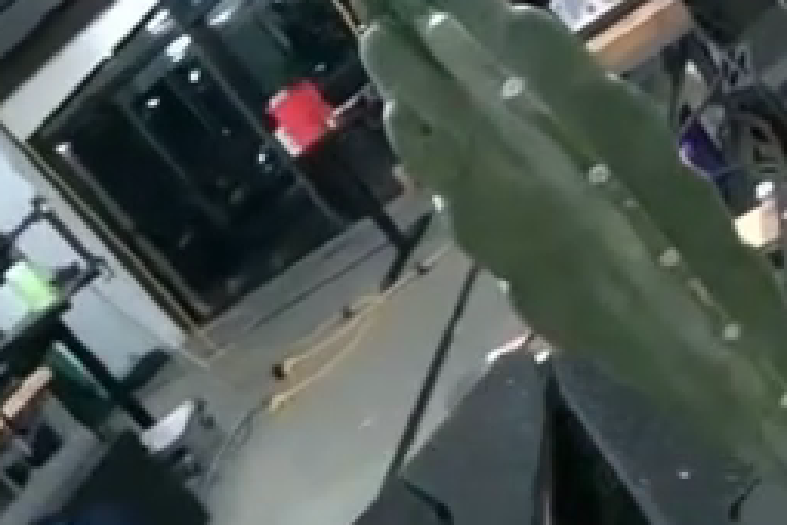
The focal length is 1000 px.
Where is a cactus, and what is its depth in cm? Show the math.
Position in the image: (587, 217)
Opposite edges: (547, 338), (717, 194)
Size in the image = √((717 − 547)² + (338 − 194)²) = 223 px
Real size ≈ 6.4 cm
Distance = focal length × real size ÷ size in the image = 1000 × 6.4 ÷ 223 = 28.7 cm
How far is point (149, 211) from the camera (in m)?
5.098
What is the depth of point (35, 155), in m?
5.012
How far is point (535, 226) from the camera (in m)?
0.285
